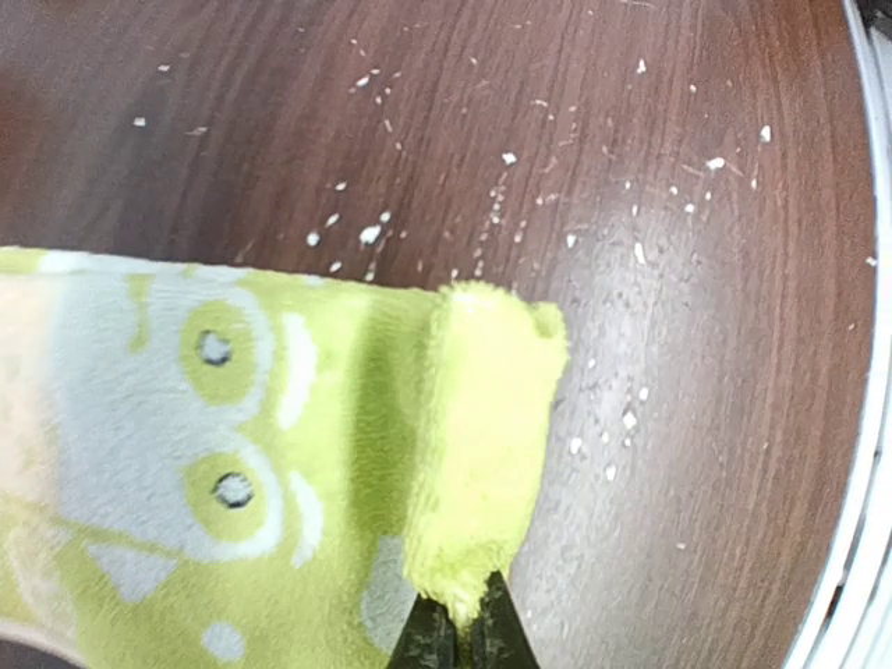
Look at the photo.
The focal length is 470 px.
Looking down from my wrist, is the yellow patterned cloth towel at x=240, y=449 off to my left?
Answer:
yes
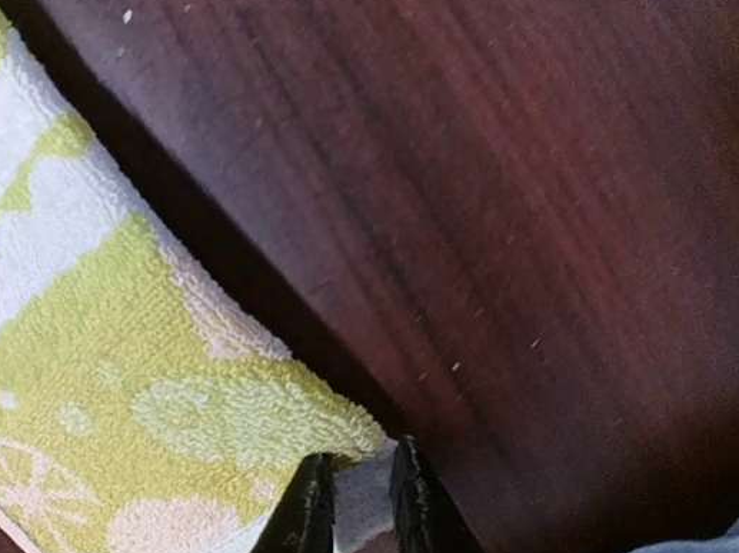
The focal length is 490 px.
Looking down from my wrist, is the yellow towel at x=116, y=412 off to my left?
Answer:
yes
